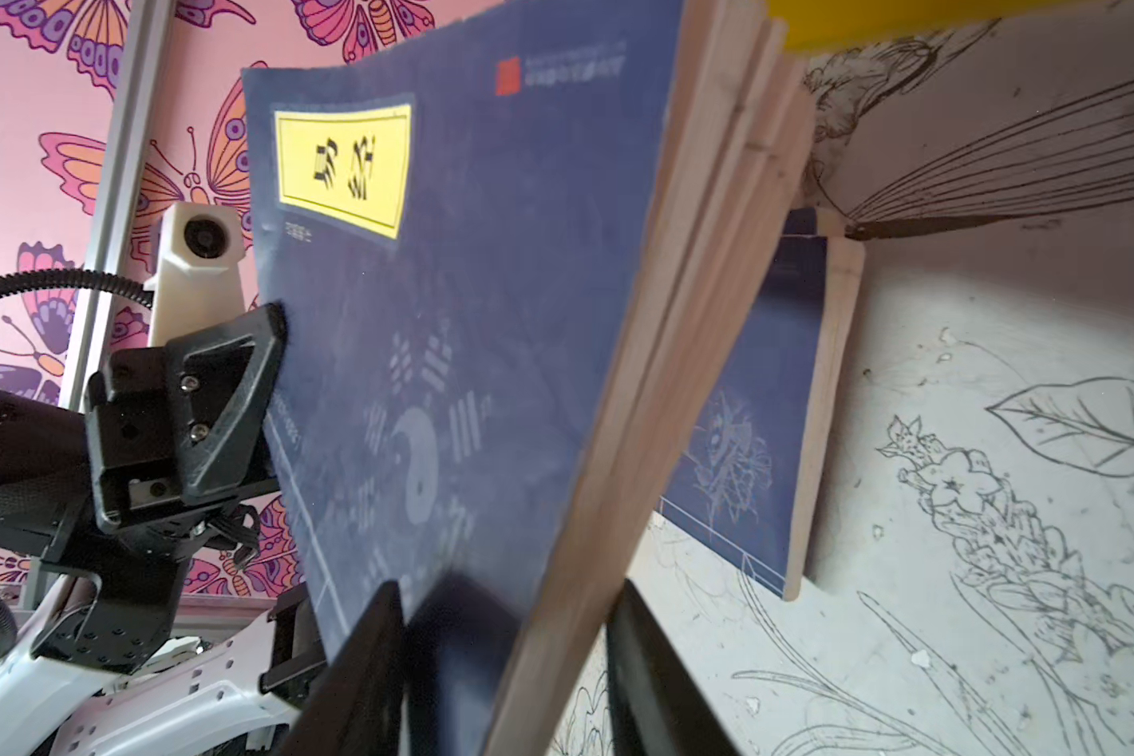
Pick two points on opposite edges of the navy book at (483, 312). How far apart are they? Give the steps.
True span: about 9.4 cm
Opposite edges: (465, 19), (503, 610)
Span in the image = sqrt((503 - 465)^2 + (610 - 19)^2) = 592 px
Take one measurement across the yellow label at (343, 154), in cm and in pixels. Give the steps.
True span: about 3.0 cm
Opposite edges: (342, 113), (347, 222)
Span in the image = sqrt((347 - 342)^2 + (222 - 113)^2) = 109 px
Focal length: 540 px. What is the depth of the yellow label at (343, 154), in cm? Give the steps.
Depth = focal length * true span / span in the image = 540 * 3.0 / 109 = 14.9 cm
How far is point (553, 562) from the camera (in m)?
0.073
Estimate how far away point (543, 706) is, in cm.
8.0
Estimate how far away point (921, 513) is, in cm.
18.6
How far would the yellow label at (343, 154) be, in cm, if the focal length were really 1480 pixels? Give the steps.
Depth = focal length * true span / span in the image = 1480 * 3.0 / 109 = 40.7 cm
